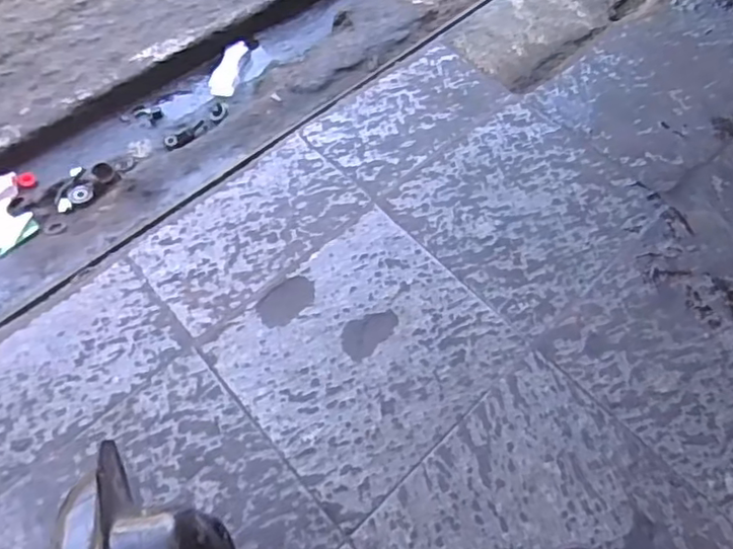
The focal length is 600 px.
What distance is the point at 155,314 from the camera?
811 mm

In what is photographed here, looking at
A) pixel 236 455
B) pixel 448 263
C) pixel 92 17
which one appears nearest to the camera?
pixel 236 455

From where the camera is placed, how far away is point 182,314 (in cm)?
80.6

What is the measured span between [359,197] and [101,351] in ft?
1.217

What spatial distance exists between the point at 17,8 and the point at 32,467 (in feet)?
2.878

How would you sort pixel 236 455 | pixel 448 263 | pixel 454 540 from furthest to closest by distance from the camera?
pixel 448 263, pixel 236 455, pixel 454 540

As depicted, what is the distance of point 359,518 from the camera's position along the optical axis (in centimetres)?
67.6

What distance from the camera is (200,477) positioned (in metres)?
0.714

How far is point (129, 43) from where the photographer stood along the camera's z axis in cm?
109.1

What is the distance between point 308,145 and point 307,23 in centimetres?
36.4

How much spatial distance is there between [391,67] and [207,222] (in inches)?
15.47

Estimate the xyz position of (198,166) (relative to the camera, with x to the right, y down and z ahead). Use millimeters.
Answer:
(-251, -170, 955)

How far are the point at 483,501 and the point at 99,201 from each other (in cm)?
70.1

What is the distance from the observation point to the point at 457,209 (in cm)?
83.1

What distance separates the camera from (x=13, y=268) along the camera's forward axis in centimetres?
90.6

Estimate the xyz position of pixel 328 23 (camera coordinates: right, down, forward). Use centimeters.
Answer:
(-6.8, -47.7, 111.8)

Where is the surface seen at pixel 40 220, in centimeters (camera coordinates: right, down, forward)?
(-47.3, -8.7, 96.3)

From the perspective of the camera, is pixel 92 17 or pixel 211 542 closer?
pixel 211 542

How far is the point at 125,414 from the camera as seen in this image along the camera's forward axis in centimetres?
75.4

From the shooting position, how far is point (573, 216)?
80.3cm

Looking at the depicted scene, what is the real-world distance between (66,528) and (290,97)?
0.707 meters

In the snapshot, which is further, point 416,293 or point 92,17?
point 92,17

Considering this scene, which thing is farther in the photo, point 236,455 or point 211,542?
point 236,455
